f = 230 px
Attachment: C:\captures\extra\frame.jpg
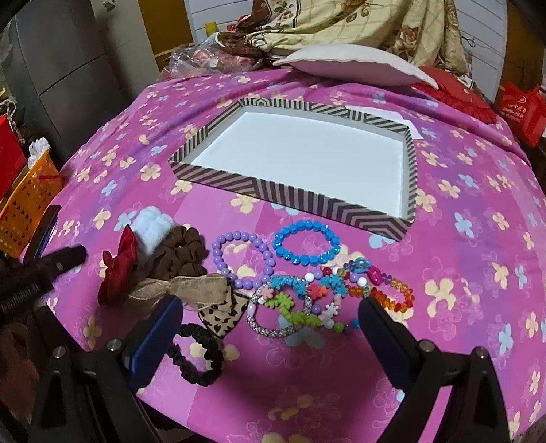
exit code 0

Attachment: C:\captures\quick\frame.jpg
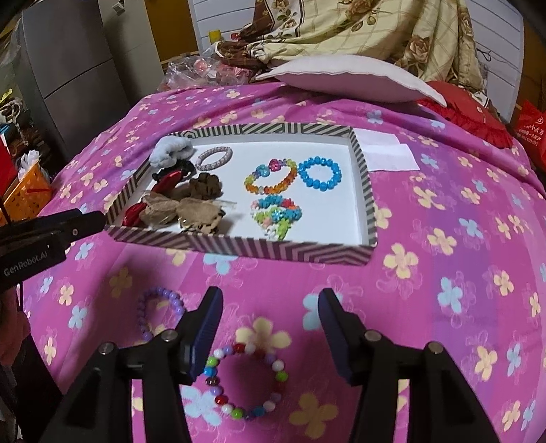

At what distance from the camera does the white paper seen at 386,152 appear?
Depth: 32 centimetres.
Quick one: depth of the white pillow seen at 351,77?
Maybe 39 centimetres.
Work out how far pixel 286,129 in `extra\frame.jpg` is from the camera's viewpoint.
37 centimetres from the camera.
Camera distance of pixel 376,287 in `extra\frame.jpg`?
20 centimetres from the camera.
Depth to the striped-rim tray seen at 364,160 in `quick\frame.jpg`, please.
It's roughly 26 centimetres from the lens.
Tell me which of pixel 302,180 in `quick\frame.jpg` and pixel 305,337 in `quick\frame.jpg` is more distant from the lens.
Pixel 302,180 in `quick\frame.jpg`, by depth.
